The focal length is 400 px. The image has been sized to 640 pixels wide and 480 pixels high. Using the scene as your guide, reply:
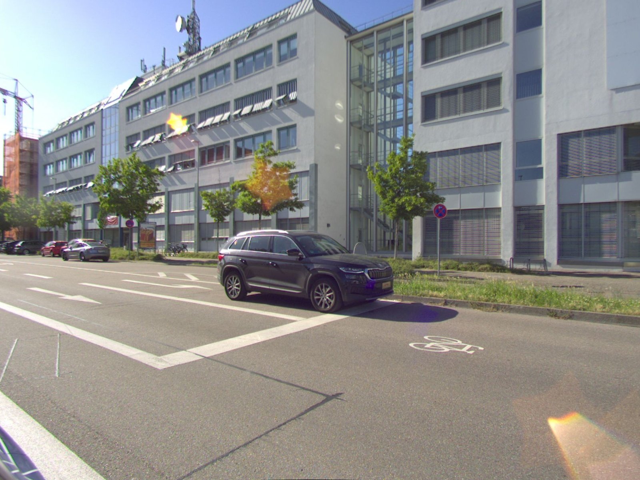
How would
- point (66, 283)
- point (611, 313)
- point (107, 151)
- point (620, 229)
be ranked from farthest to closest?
point (107, 151) > point (620, 229) > point (66, 283) > point (611, 313)

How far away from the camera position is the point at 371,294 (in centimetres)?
774

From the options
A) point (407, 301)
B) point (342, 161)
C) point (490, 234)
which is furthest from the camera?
point (342, 161)

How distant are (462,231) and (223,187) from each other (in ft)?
72.7

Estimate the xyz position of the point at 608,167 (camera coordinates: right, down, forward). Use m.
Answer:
(13.85, -3.38, 19.34)

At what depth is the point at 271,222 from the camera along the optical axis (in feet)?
107

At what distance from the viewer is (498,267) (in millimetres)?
18399

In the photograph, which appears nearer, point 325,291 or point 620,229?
point 325,291

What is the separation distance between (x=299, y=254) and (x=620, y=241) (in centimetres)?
1799

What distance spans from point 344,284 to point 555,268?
17.1m

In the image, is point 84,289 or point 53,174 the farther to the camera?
point 53,174

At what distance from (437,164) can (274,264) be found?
720 inches

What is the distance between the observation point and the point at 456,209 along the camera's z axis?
23.6 meters

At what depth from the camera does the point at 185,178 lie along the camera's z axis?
40382 mm

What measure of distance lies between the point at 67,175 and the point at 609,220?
216 ft

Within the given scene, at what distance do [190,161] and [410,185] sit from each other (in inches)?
1073

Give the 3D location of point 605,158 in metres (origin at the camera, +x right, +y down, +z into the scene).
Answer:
(13.59, -3.78, 19.21)

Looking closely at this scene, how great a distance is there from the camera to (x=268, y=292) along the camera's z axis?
896cm

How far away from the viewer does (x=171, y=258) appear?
3415 cm

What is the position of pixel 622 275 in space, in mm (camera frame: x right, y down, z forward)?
(12750, 1443, 17028)

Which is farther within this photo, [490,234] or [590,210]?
[490,234]

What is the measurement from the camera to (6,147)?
74976mm

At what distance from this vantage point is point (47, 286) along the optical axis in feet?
43.3
